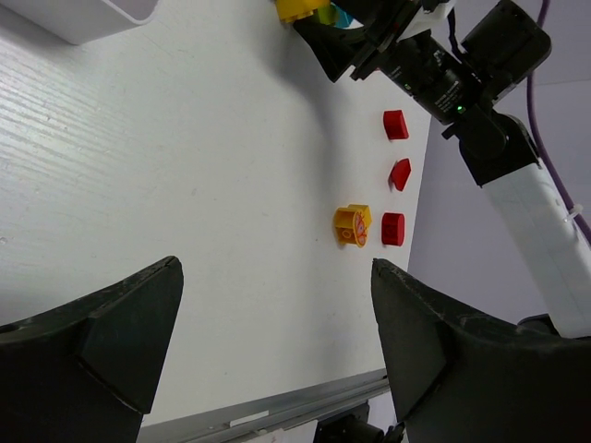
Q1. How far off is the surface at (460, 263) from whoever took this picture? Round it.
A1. 33 inches

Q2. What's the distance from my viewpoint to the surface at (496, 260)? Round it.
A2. 31 inches

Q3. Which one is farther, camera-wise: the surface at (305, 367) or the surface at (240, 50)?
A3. the surface at (305, 367)

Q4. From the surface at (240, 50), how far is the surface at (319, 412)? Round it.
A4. 20 inches

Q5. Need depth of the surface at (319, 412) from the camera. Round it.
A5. 22 inches

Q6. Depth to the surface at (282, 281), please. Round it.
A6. 17 inches

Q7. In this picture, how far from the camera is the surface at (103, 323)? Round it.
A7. 3 inches

